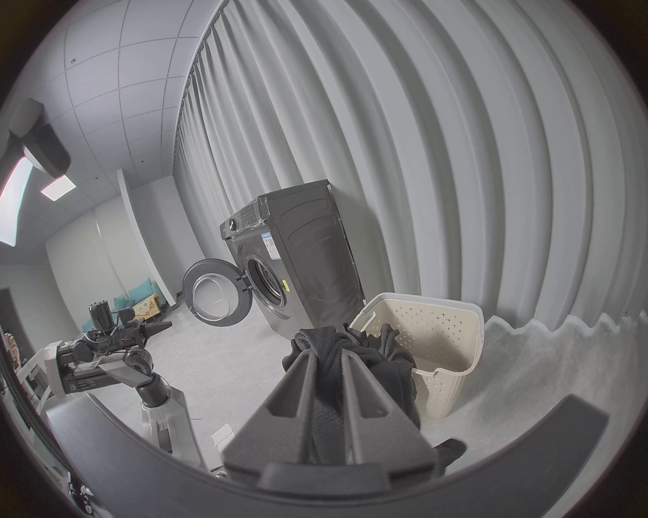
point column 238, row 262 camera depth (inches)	39
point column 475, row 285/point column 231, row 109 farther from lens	point column 231, row 109
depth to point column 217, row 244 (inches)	104
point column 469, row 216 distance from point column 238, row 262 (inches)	46
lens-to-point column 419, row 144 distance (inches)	20
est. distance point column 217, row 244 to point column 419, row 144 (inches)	118
